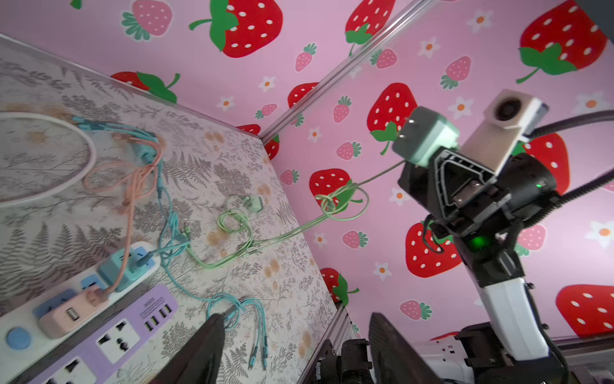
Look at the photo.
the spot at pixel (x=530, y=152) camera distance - 59 centimetres
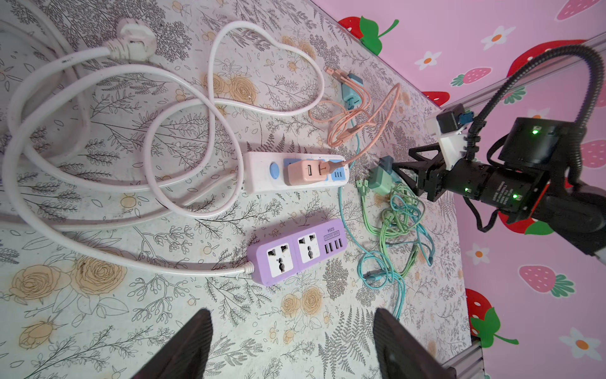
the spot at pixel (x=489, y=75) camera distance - 65 centimetres
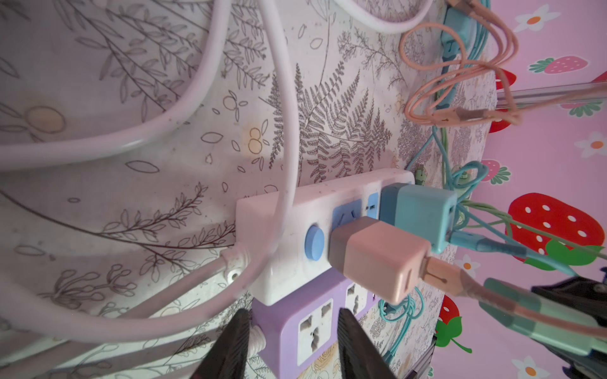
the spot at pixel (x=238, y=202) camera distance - 12 centimetres
